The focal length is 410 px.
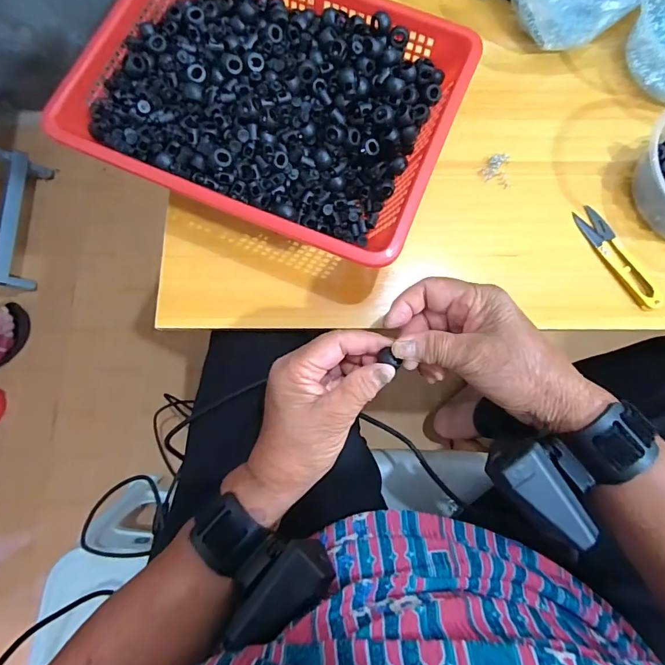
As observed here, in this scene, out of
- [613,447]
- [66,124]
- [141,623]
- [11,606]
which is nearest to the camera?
[613,447]

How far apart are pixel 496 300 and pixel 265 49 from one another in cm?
27.6

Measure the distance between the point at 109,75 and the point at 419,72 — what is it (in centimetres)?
26.8

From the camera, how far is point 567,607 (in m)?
0.287

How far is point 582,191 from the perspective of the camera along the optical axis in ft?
1.207

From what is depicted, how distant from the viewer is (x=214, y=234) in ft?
1.217

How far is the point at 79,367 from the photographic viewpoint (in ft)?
2.913

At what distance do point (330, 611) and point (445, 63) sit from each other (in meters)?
0.421

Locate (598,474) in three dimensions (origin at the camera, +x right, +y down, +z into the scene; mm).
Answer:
(158, 82, 250)

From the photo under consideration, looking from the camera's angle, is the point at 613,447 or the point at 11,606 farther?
the point at 11,606

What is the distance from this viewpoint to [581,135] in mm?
379

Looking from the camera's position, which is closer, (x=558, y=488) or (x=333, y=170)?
(x=558, y=488)

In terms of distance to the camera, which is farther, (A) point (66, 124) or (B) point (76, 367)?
(B) point (76, 367)

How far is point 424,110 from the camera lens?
0.331m

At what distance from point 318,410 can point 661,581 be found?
0.224 metres

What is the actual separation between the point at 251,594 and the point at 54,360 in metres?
0.803

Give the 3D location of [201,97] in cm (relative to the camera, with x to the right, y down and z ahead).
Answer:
(-10.3, -18.7, 30.5)

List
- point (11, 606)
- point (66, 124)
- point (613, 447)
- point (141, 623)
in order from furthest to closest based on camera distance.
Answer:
point (11, 606)
point (66, 124)
point (141, 623)
point (613, 447)

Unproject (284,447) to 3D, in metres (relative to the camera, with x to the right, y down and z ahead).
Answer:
(-0.032, 0.073, 0.279)

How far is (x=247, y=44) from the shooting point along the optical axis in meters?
0.323

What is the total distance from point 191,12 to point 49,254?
0.792m

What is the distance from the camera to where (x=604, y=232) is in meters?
0.364

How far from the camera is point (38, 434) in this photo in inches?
33.00
